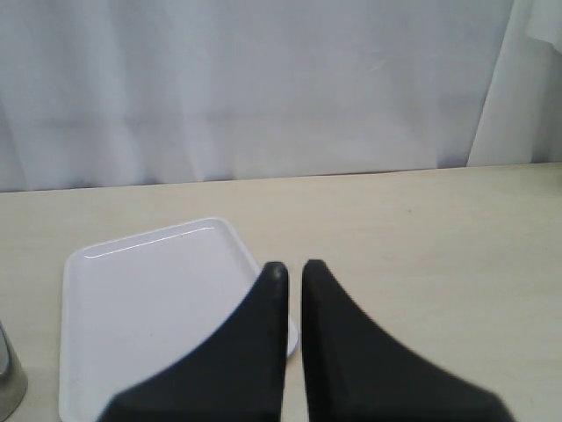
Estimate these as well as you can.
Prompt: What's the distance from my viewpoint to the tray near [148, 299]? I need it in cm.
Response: 45.2 cm

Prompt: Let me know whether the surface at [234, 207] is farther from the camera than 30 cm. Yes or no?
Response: yes

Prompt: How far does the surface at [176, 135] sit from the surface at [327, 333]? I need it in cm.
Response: 62.6 cm

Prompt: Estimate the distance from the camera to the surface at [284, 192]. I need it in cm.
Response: 66.4 cm

